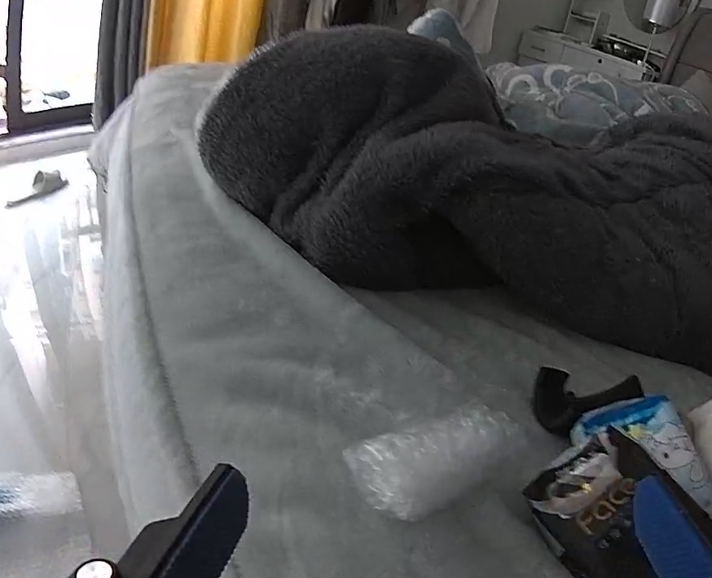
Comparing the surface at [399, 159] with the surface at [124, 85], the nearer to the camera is the surface at [399, 159].
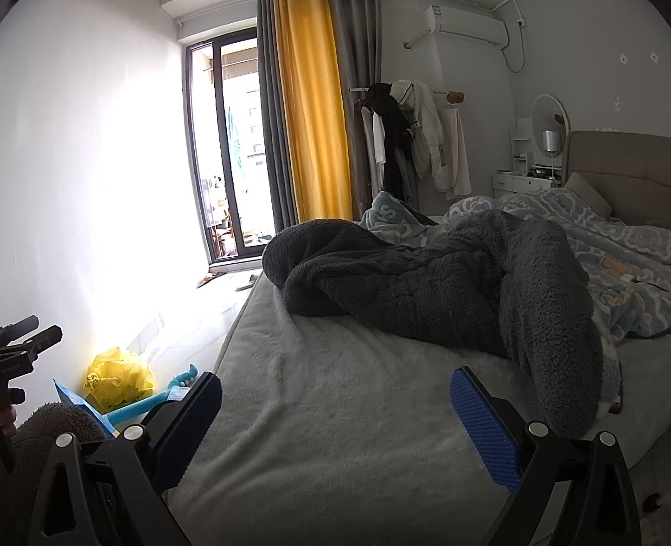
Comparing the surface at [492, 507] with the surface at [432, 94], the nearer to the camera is the surface at [492, 507].
